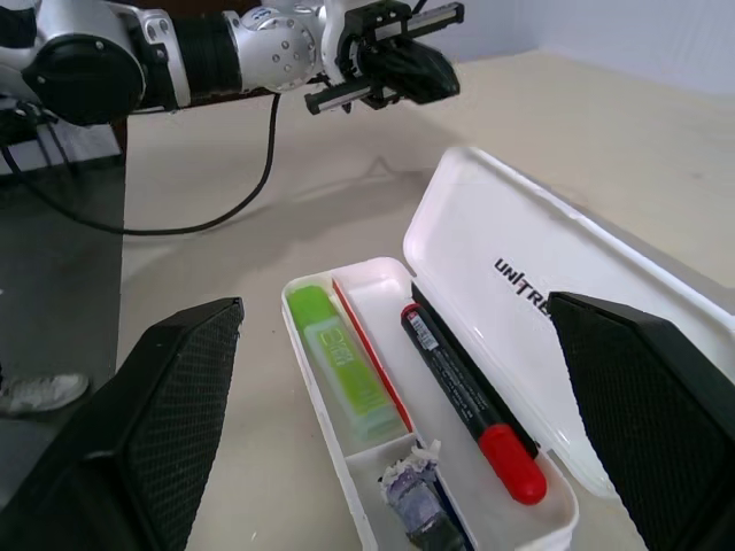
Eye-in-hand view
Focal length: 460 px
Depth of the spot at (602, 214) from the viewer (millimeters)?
401 mm.

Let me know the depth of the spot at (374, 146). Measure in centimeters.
52.1 cm.

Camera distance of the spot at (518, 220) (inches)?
9.5 in.

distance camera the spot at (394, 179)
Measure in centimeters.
45.5 cm.

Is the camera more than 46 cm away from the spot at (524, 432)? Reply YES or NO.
NO.

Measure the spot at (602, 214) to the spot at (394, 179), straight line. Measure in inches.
7.6 in.

